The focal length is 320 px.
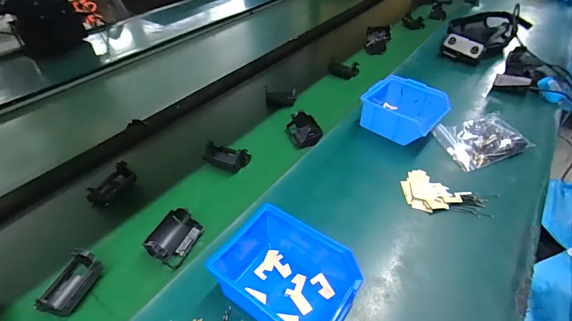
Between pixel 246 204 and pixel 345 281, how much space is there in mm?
196

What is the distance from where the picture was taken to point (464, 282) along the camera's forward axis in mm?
405

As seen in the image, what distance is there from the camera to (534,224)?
461 millimetres

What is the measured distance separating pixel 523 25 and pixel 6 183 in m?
1.217

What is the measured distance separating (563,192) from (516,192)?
1.076 feet

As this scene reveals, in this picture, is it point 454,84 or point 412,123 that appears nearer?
point 412,123

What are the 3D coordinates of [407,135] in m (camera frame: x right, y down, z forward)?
(0.212, -0.044, 0.563)

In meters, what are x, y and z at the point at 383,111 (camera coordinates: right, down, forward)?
(0.173, -0.087, 0.574)

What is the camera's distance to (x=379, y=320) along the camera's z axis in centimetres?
36.5

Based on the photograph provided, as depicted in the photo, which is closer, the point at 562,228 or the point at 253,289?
the point at 253,289

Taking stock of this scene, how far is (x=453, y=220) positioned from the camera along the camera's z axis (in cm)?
46.8

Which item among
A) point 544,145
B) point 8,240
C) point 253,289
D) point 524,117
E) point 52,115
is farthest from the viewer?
point 52,115

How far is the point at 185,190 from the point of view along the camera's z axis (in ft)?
1.759

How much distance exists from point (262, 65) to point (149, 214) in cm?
51.6

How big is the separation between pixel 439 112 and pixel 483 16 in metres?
0.461

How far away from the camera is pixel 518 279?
40.0cm

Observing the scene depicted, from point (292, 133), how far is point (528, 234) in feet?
1.329

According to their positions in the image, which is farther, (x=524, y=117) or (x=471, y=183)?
(x=524, y=117)

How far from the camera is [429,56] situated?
2.711 feet

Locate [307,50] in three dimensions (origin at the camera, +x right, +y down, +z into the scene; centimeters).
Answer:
(9.1, -46.1, 134.6)

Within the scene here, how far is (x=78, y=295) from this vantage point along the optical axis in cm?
38.6

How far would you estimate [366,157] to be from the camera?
573 millimetres

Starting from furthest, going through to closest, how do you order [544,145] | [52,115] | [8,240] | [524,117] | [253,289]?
1. [52,115]
2. [524,117]
3. [544,145]
4. [8,240]
5. [253,289]
